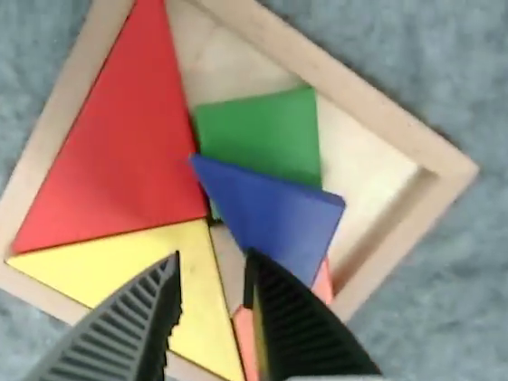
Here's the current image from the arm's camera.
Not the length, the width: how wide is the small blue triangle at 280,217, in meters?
Around 0.024 meters across.
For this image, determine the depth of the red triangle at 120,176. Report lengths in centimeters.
Roughly 12.7 centimeters from the viewpoint.
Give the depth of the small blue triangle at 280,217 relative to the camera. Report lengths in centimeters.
12.3 centimeters, roughly.
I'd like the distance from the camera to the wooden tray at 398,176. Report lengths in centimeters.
13.3 centimeters.
